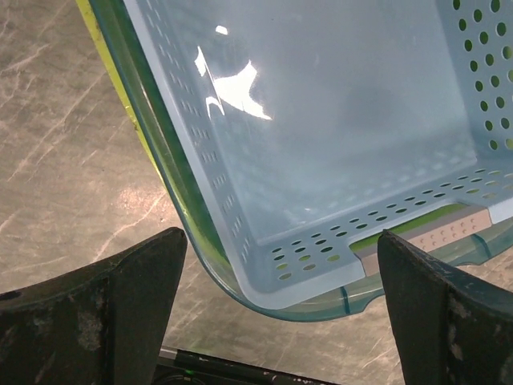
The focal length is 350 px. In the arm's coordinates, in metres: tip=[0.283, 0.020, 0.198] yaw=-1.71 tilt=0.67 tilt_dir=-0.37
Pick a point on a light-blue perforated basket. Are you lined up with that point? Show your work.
Light-blue perforated basket: at (366, 112)
Where the gripper would land if lowered vertically: (259, 182)
Gap right in the image ≈ 0.082 m
Gap up in the image ≈ 0.051 m
Image right, in the arm's axes = (cos(yaw), sin(yaw)) = (cos(-1.71), sin(-1.71)) = (-0.139, -0.990)
Image up, in the arm's axes = (-sin(yaw), cos(yaw)) = (0.990, -0.139)
Move = gap right × image right + gap up × image up = 0.082 × (-0.139, -0.990) + 0.051 × (0.990, -0.139) = (0.039, -0.088) m
Target = tip + move = (0.283, 0.020) + (0.039, -0.088) = (0.322, -0.068) m
Distance to move = √(0.039² + (-0.088)²) = 0.096 m
Lined up (within 0.02 m)? 0.096 ≥ 0.02, so no
